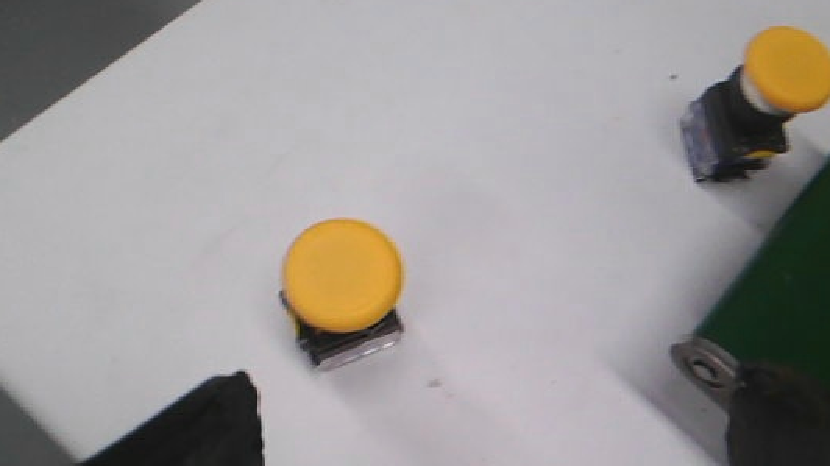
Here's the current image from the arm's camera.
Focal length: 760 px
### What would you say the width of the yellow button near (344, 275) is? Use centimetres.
3.7

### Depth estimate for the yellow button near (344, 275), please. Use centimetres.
24.1

